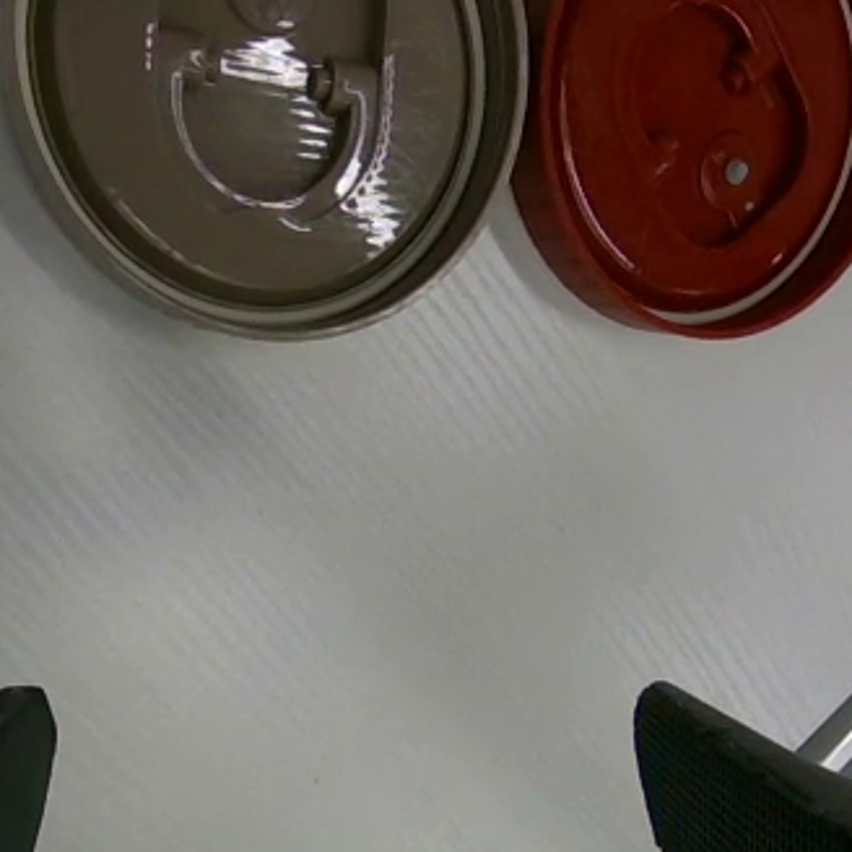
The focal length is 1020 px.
Q1. Sweeping the gripper from the image's left edge toward its right edge, which object does it meet first, the brown lid at pixel (276, 136) or the red lid at pixel (720, 97)?
A1. the brown lid

Q2. Would a gripper starting at the left edge of the image have more or less risk of hitting the brown lid at pixel (276, 136) than one at the right edge?
A2. more

Q3. Would the red lid at pixel (720, 97) sit on the right once the photo is rotated through 180 degrees?
A3. no

